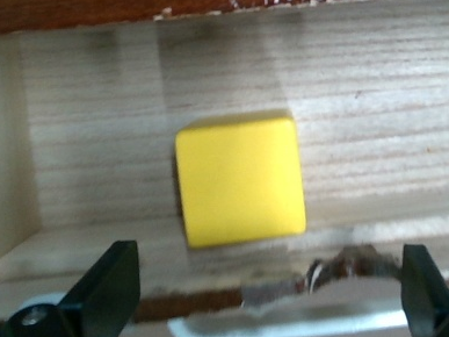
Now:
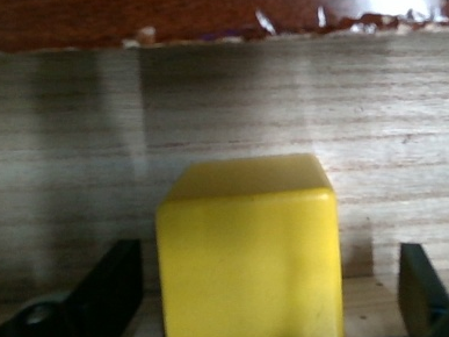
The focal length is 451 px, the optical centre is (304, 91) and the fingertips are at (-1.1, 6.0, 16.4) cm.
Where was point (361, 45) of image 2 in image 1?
[319, 25]
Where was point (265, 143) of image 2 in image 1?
[252, 101]
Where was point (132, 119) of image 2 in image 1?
[155, 87]
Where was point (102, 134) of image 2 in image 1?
[133, 99]
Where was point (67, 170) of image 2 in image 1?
[110, 126]
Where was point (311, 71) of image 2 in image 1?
[283, 47]
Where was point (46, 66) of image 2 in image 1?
[92, 52]
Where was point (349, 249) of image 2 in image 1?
[318, 179]
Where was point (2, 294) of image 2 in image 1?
[66, 219]
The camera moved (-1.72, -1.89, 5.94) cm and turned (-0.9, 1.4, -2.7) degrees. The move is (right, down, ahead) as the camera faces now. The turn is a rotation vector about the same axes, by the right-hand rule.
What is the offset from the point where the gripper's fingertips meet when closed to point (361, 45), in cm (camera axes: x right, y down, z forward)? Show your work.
Same point in image 1: (319, 25)
Lens distortion: small
Corrected for the turn = (319, 25) rotated by (0.9, -1.4, 2.7) degrees = (311, 18)
Parallax in x = 311 − 361 = -50 px
Pixels from centre = 311 − 304 = 7 px
Depth = (focal length × move right − pixels from centre × move ahead) / parallax = (451 × (-1.72) − 7 × 5.94) / (-50) = (-775.72 − 41.58) / (-50) = -817.3 / (-50) = 16.3 cm
Right of the camera = (x − centre x) × depth / focal length = (361 − 304) × 16.3 / 451 = 2.1 cm
Down from the camera = (y − centre y) × depth / focal length = (45 − 91) × 16.3 / 451 = -1.7 cm
Offset = (right, down, depth) − fingertips = (2.1, -1.7, 16.3) − (-1.1, 6.0, 16.4) = (3.2, -7.7, -0.1) cm
Would closing now pinch that exact spot? no
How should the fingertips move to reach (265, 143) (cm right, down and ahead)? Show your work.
Same point in image 1: (252, 101)
Lens distortion: small
Corrected for the turn = (252, 101) rotated by (0.9, -1.4, 2.7) degrees = (241, 91)
Parallax in y = 91 − 143 = -52 px
Pixels from centre = 91 − 91 = 0 px
Depth = (focal length × move down − pixels from centre × move ahead) / parallax = (451 × (-1.89) − 0 × 5.94) / (-52) = (-852.39 − 0) / (-52) = -852.39 / (-52) = 16.4 cm
Right of the camera = (x − centre x) × depth / focal length = (265 − 304) × 16.4 / 451 = -1.4 cm
Down from the camera = (y − centre y) × depth / focal length = (143 − 91) × 16.4 / 451 = 1.9 cm
Offset = (right, down, depth) − fingertips = (-1.4, 1.9, 16.4) − (-1.1, 6.0, 16.4) = (-0.3, -4.1, 0.0) cm
Would closing now pinch that exact spot? no
